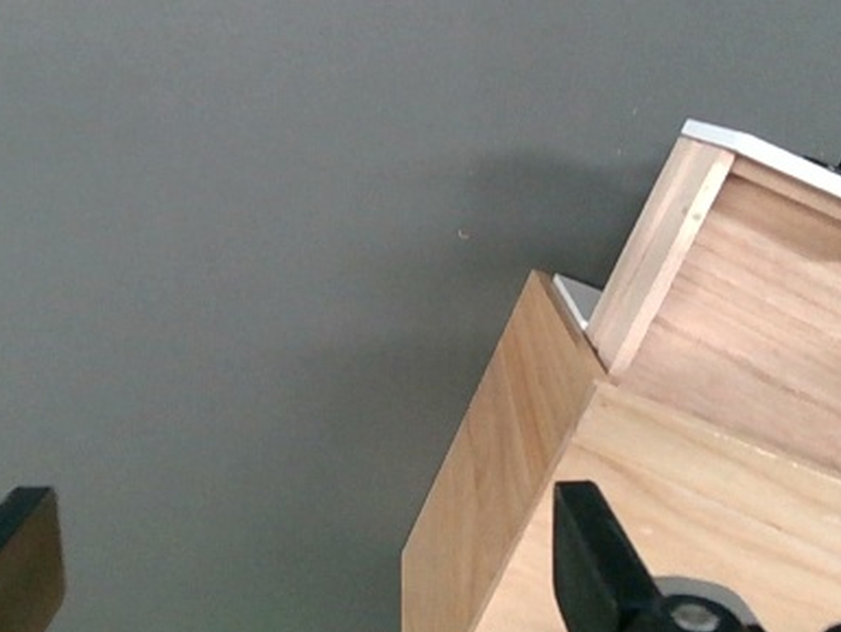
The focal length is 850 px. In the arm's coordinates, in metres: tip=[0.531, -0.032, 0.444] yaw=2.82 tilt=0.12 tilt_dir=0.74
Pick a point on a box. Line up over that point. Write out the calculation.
Box: pixel (520, 497)
Going straight down, the gripper lands at: (385, 184)
Gap right in the image ≈ 0.077 m
Gap up in the image ≈ -0.144 m
Image right, in the arm's axes = (cos(yaw), sin(yaw)) = (cos(2.82), sin(2.82)) = (-0.949, 0.316)
Image up, in the arm's axes = (-sin(yaw), cos(yaw)) = (-0.316, -0.949)
Move = gap right × image right + gap up × image up = 0.077 × (-0.949, 0.316) + (-0.144) × (-0.316, -0.949) = (-0.028, 0.161) m
Goal = tip + move = (0.531, -0.032) + (-0.028, 0.161) = (0.503, 0.129) m
Length of the move = √((-0.028)² + 0.161²) = 0.163 m
Lined up to begin with (within 0.02 m)? 0.163 ≥ 0.02, so no
